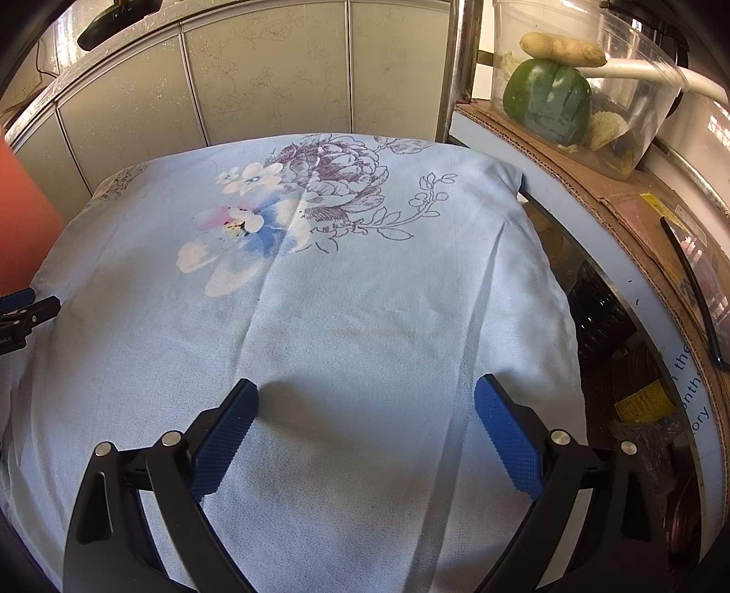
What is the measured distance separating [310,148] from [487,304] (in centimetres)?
19.8

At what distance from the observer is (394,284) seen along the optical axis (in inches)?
5.90

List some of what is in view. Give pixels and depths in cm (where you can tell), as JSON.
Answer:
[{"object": "cloth", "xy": [342, 297], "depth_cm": 14.5}, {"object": "cardboard-covered shelf", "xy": [616, 195]}, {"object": "green melon", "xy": [548, 103], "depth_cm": 16.8}]

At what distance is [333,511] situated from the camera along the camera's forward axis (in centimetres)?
8.6

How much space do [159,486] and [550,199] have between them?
296mm

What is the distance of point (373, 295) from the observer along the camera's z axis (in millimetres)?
146

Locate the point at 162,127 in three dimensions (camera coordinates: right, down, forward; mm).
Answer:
(-510, -432, 458)

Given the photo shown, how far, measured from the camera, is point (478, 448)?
9.8cm

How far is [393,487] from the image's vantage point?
0.299 ft

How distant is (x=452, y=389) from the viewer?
0.377 feet

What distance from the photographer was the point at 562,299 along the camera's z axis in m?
0.132

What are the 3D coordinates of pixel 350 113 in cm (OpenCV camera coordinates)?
(-4.4, -51.7, 65.2)

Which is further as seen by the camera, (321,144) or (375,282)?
(321,144)

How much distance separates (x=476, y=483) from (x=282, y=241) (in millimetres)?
169

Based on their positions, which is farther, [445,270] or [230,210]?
[230,210]

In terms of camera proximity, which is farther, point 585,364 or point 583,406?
point 585,364

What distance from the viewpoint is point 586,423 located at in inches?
3.82

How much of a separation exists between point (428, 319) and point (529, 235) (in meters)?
0.100
